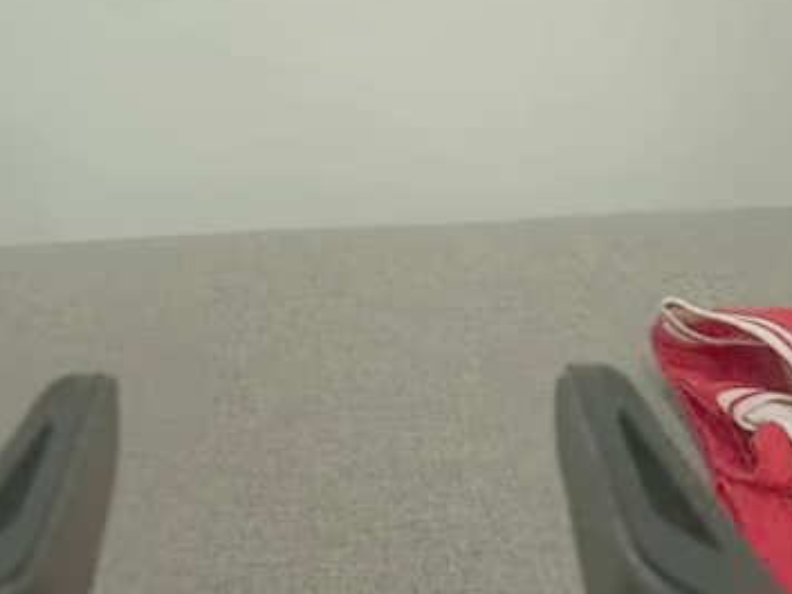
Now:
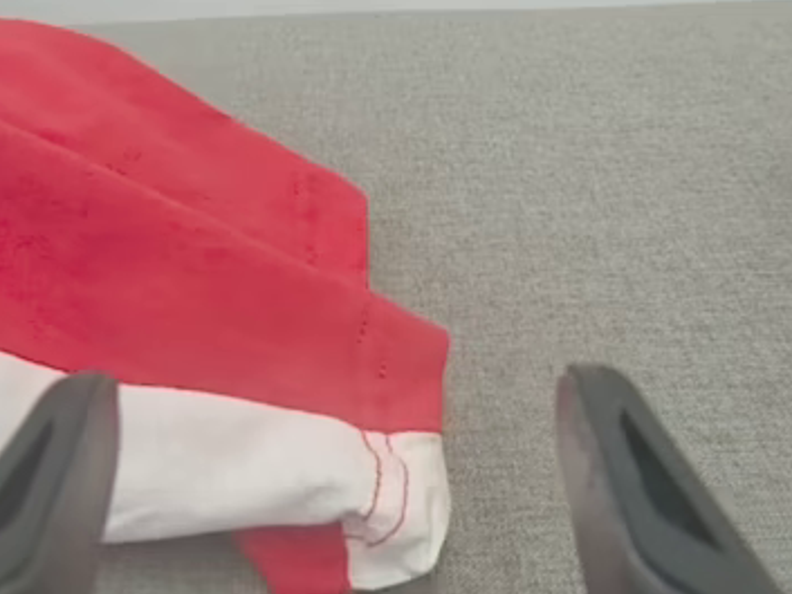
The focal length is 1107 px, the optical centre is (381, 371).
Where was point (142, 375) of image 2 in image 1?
out of view
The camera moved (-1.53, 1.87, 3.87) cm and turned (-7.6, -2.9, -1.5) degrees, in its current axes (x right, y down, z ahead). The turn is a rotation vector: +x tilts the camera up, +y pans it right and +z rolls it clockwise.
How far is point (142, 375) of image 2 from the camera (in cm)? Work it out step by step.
Same point in image 1: out of view, so can't triangulate
Depth: about 21.0 cm
